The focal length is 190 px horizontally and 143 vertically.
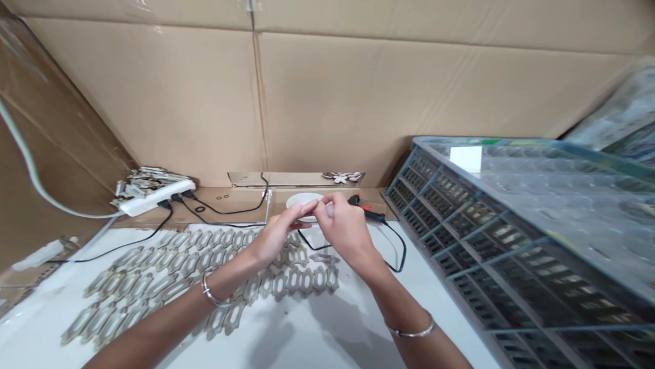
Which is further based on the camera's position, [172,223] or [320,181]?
[320,181]

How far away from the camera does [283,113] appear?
41.7cm

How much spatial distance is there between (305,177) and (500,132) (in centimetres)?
55.2

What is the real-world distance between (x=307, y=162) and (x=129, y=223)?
0.49 meters

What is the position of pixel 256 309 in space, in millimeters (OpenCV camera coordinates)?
(-117, 276, 281)

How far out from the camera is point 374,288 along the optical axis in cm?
22.8

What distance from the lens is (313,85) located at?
38.9cm

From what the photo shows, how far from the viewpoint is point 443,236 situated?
409 millimetres

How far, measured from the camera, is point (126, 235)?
35.6 cm

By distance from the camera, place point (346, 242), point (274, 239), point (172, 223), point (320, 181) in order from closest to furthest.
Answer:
point (274, 239), point (346, 242), point (172, 223), point (320, 181)

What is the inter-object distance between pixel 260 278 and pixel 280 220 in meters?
0.22

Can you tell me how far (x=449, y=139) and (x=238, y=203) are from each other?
0.59 m

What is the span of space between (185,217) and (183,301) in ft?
1.02

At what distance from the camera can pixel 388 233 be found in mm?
488

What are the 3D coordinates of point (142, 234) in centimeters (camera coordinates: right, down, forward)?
(-42.1, 15.2, 36.5)

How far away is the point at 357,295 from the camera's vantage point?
332 millimetres

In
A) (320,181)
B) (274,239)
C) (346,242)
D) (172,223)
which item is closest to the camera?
(274,239)

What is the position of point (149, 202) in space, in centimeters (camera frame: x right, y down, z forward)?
(-43.8, 5.9, 40.3)

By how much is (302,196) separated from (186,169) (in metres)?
0.34

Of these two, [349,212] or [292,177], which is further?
[292,177]

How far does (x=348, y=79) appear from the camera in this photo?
1.290ft

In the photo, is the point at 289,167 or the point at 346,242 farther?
the point at 289,167

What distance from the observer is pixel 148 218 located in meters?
0.40
